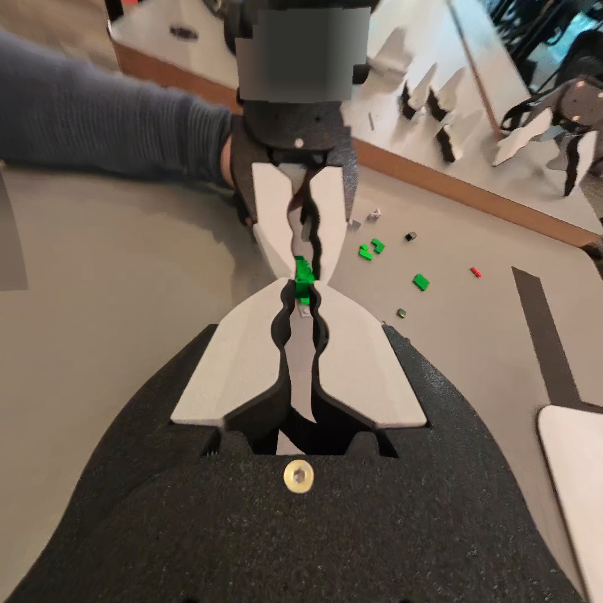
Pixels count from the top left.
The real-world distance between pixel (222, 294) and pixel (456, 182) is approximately thirty-six centimetres.
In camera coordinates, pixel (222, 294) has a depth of twenty-three centimetres.
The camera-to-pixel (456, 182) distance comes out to thirty-six centimetres.
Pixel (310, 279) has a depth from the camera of nineteen centimetres.
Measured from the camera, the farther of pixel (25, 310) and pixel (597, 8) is pixel (597, 8).
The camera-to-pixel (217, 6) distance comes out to thirty-six centimetres.
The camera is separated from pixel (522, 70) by two hundred sixty centimetres.
